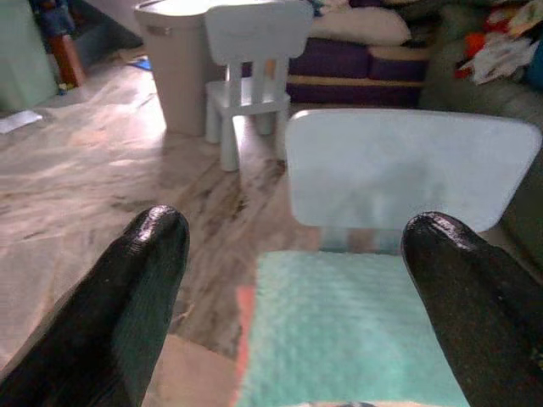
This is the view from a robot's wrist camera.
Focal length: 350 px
Depth estimate for the spot at pixel column 223, row 275, please. A rough figure will do. Use a full sentence.
Answer:
Along the camera's viewing axis, the spot at pixel column 223, row 275 is 1089mm out.
Of the spot at pixel column 525, row 72 and the spot at pixel column 503, row 175, which sits deeper in the scene? Use a full sentence.
Answer:
Between the spot at pixel column 525, row 72 and the spot at pixel column 503, row 175, the one lying at greater depth is the spot at pixel column 525, row 72.
How far away does the spot at pixel column 355, row 303 sit from the point where this was shot? A rough figure will do. Use a full sentence.
Answer:
The z-distance from the camera to the spot at pixel column 355, row 303 is 466mm.
Of the spot at pixel column 204, row 281 and the spot at pixel column 329, row 332, which one is farther from the camera? Use a full sentence.
Answer:
Of the spot at pixel column 329, row 332 and the spot at pixel column 204, row 281, the more distant from the viewpoint is the spot at pixel column 204, row 281.
Quick one: depth of the spot at pixel column 316, row 357? A rough figure will do. Use a full sentence.
Answer:
The spot at pixel column 316, row 357 lies at roughly 425mm from the camera.
